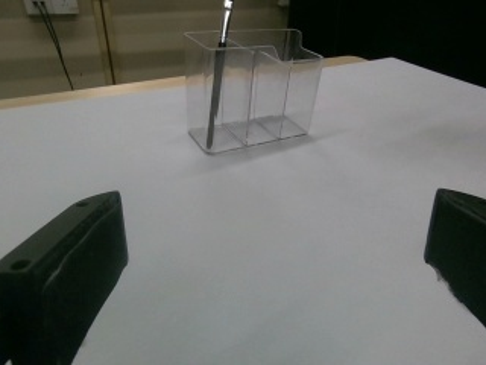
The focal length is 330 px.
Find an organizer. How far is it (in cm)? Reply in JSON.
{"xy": [271, 69], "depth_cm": 29.9}
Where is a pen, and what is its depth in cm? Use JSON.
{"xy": [219, 57], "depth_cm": 26.8}
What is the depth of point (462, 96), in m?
0.51
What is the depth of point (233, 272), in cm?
21.0
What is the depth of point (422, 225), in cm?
26.0
